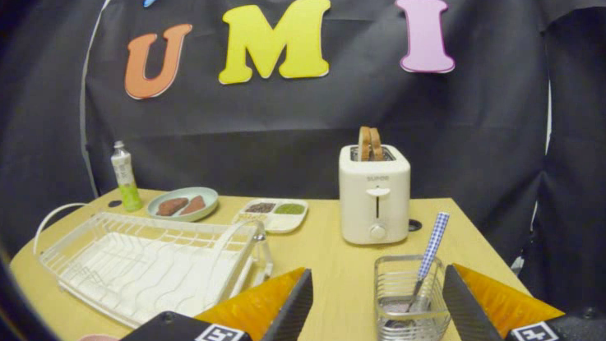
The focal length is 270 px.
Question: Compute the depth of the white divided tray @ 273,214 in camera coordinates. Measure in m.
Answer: 0.619 meters

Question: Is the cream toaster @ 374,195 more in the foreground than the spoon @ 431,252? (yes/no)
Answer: no

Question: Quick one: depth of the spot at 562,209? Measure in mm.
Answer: 487 millimeters

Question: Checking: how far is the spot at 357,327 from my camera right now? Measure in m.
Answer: 0.275 meters

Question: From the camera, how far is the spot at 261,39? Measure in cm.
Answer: 71.5 centimeters

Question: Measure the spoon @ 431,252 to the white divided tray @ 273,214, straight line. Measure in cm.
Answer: 43.0 centimeters

